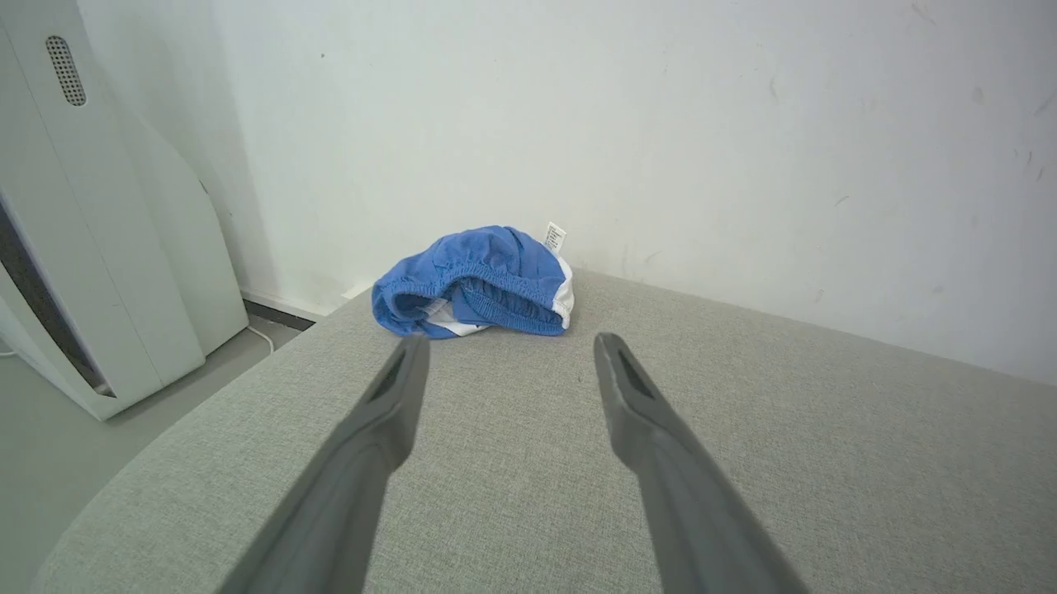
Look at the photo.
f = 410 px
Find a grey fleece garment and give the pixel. I can't tell, because I don't see any grey fleece garment.
